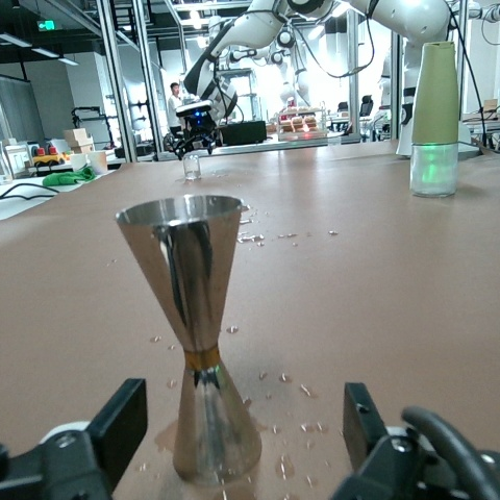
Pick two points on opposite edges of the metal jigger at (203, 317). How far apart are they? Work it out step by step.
True size ≈ 12.3 cm
Edges: (176, 198), (240, 474)
Size in pixels = √((240 - 176)² + (474 - 198)²) = 283 px
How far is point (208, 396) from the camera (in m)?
0.17
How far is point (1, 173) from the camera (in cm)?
155.8
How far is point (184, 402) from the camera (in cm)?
17.3
